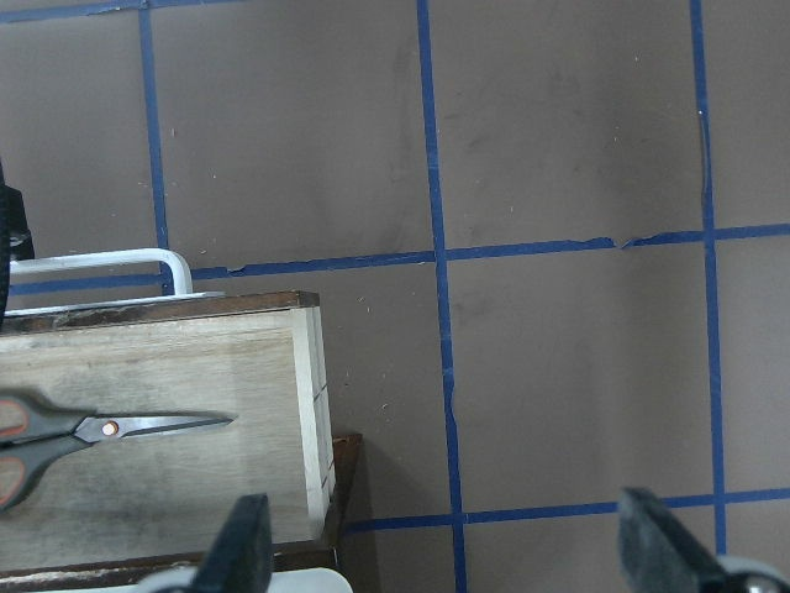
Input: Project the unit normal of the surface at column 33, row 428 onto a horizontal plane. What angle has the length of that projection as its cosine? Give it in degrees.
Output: 77
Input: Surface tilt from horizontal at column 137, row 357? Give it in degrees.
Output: 6
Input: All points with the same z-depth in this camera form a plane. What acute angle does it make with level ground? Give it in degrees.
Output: 3
